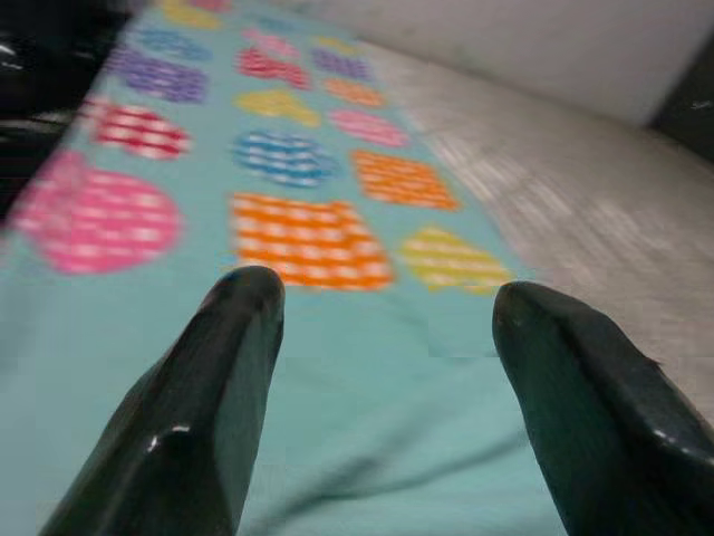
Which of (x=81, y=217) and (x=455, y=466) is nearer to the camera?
(x=455, y=466)

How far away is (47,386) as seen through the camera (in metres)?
0.238

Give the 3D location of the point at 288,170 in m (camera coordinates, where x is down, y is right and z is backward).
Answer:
(-0.113, -0.085, -0.528)

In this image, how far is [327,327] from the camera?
343 mm

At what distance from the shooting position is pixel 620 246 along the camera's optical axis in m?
0.688

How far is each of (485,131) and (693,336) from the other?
1.920 feet

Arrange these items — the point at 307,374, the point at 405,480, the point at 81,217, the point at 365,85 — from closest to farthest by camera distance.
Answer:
the point at 405,480 < the point at 307,374 < the point at 81,217 < the point at 365,85

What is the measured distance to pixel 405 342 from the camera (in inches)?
13.93

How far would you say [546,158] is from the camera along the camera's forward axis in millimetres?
945

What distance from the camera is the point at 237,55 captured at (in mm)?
799

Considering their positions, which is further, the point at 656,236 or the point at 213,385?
the point at 656,236

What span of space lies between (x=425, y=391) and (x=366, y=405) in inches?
1.61

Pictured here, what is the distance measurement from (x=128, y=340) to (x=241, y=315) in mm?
240

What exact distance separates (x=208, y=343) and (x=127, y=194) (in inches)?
15.00

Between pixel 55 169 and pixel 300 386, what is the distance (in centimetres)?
27.0

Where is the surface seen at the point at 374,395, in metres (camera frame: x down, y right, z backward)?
(0.085, 0.009, -0.301)

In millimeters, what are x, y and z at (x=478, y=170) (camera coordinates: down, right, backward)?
(-160, 193, -749)

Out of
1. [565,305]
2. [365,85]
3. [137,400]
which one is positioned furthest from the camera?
[365,85]

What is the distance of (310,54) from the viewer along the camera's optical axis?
960mm

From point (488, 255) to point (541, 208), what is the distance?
24.5cm

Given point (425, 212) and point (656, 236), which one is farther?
point (656, 236)

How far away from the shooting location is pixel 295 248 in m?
0.413

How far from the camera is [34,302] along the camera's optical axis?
0.899 ft
